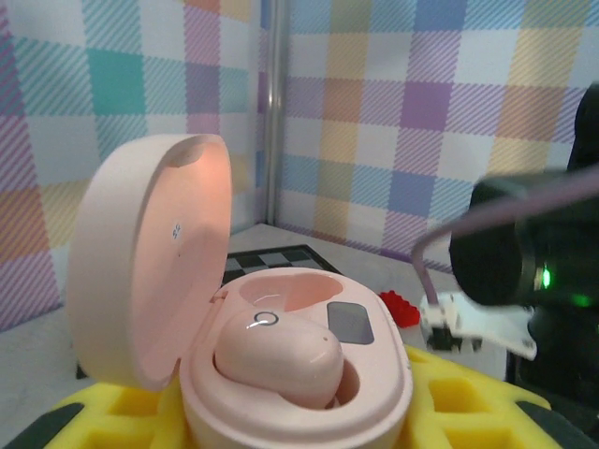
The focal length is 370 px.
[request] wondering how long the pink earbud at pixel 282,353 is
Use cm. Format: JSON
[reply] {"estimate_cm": 2.3}
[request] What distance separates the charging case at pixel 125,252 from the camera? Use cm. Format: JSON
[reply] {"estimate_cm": 4.9}
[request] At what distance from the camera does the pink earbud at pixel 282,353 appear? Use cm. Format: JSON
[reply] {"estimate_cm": 6.1}
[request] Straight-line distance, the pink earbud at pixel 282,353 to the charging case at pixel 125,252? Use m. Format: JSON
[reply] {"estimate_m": 0.029}
